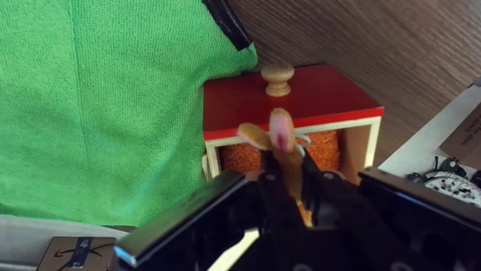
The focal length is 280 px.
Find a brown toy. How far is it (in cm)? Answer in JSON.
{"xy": [276, 141], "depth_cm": 15.0}
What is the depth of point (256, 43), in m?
0.234
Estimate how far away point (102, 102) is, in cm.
24.9
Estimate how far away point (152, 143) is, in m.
0.280
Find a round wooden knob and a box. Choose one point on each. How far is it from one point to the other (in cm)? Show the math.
Round wooden knob: at (278, 72), depth ≈ 18.9 cm
Box: at (84, 253), depth ≈ 147.6 cm
Gap in the image plane ≈ 109.3 cm
Depth gap = 147.6 − 18.9 = 128.7 cm
Total distance = √(gap in the image plane² + depth gap²) = √(109.3² + 128.7²) = 168.8 cm
